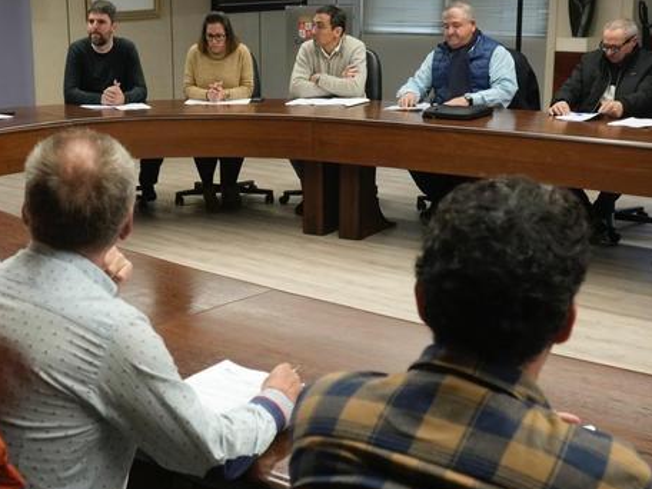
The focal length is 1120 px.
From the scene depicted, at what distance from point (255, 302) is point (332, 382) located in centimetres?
128

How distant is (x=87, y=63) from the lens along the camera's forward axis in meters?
6.25

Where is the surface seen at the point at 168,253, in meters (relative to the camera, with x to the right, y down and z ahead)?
(-0.80, 0.05, 5.59)

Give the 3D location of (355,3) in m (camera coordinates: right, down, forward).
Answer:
(0.25, -2.11, 9.91)

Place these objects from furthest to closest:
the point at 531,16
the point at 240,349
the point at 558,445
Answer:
the point at 531,16 > the point at 240,349 > the point at 558,445

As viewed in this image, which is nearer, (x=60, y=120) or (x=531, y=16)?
(x=60, y=120)

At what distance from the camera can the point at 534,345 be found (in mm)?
1185

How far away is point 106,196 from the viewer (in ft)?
5.28

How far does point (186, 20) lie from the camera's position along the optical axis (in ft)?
29.7

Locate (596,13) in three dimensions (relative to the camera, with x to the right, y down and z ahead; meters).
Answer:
(1.98, -1.69, 8.49)

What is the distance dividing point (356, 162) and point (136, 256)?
2.80m

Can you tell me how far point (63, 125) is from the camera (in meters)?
5.52

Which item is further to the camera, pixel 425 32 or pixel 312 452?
pixel 425 32

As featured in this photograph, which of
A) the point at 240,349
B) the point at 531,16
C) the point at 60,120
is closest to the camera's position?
the point at 240,349

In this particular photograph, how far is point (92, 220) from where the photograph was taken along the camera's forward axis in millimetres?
1602

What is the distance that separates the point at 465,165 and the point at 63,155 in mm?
3797

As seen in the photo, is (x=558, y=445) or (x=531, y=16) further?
(x=531, y=16)

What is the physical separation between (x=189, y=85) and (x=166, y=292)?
4097mm

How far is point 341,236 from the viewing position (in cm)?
596

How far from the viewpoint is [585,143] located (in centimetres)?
488

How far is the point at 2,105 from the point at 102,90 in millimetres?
1801

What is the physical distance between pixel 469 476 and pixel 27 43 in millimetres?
7369

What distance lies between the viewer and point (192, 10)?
29.8ft
